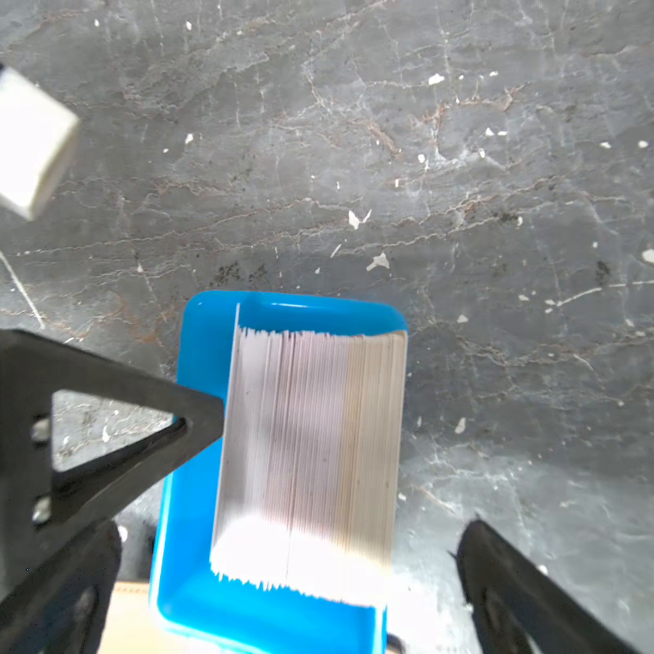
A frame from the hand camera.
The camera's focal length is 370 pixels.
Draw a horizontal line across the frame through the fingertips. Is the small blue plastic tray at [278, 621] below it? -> yes
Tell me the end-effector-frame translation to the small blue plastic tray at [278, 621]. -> left by 0.007 metres; down by 0.078 metres; forward by 0.021 metres
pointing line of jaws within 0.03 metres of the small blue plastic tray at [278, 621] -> no
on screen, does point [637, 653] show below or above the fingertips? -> below
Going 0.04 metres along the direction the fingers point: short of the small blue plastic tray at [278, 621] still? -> no
